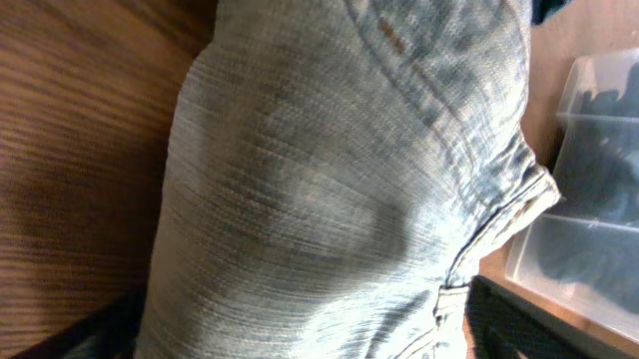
Considering only the image's vertical axis, the way the teal garment at 355,178 lies from the container at 573,258 is up.
For the container at 573,258 to get to the teal garment at 355,178, it must be dragged across the image to the left.
toward the container at 573,258, the camera-relative depth direction for the teal garment at 355,178: farther
